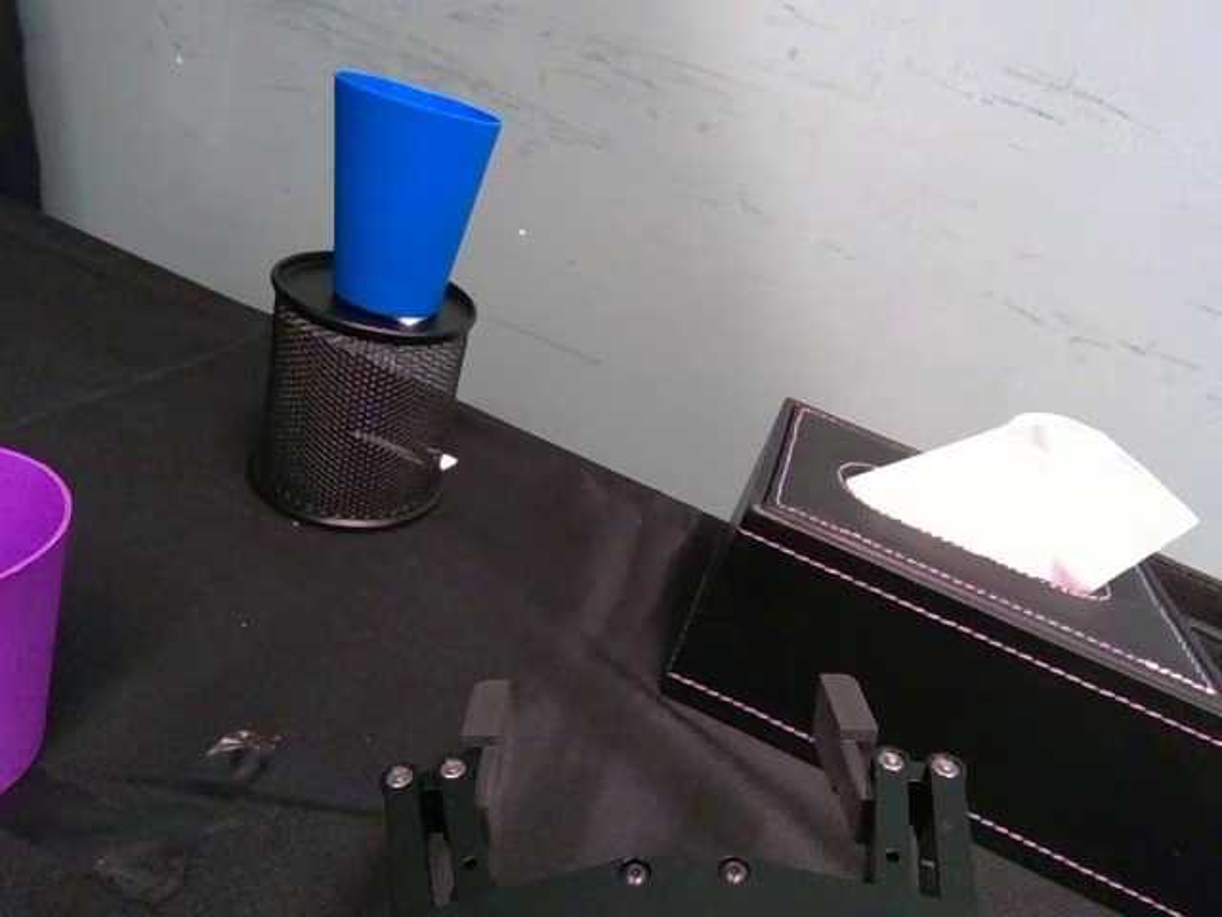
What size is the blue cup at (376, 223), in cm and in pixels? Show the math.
True size ≈ 9.4 cm
Opposite edges: (351, 302), (421, 90)
Size in the image = √((421 − 351)² + (302 − 90)²) = 223 px
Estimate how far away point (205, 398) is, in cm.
38.6
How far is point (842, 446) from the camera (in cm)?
34.3
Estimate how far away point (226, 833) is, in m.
0.207
